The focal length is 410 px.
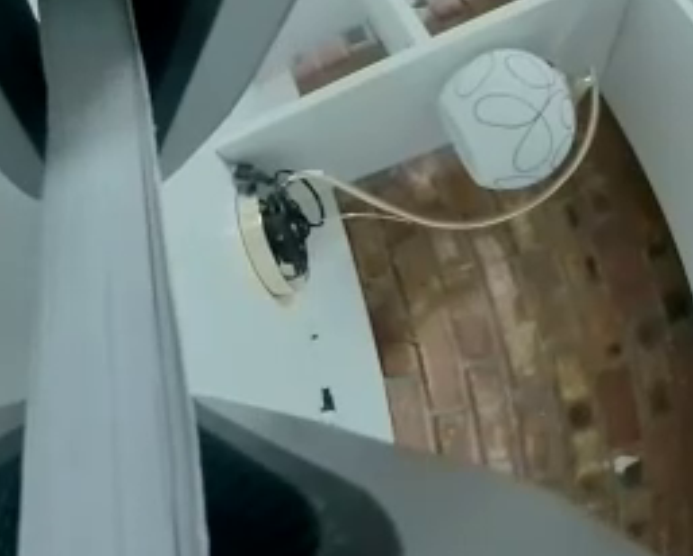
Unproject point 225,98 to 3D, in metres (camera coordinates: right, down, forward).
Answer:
(-0.030, -0.048, 0.101)

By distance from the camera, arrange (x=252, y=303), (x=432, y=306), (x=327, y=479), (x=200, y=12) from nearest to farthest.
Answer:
(x=327, y=479) → (x=200, y=12) → (x=252, y=303) → (x=432, y=306)

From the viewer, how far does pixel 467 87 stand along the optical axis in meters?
0.38

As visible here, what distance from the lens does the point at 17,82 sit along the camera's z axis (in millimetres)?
68

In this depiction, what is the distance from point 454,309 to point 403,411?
0.16 m

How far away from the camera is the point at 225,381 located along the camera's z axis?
1.120 ft

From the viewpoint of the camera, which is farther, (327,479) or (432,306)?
(432,306)

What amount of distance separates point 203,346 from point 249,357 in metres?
0.09

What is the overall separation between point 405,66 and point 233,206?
0.762ft

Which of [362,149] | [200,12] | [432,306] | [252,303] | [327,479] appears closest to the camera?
[327,479]

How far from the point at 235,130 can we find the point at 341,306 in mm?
293

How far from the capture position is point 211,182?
40.5 cm

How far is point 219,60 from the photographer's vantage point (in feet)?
0.30

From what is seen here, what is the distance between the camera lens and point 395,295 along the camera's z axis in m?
0.68

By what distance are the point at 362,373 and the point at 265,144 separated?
33.2cm

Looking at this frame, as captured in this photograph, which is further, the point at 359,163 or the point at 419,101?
the point at 359,163

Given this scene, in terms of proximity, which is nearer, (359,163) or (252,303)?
(252,303)

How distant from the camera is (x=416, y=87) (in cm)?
43.4

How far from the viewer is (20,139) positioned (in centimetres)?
7.5

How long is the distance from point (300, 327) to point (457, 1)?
2.105 feet

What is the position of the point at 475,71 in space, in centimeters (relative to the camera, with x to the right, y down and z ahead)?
(13.2, -18.1, 38.1)

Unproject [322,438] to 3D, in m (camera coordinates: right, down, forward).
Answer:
(-0.003, 0.028, 0.075)

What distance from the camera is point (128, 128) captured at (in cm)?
7.6
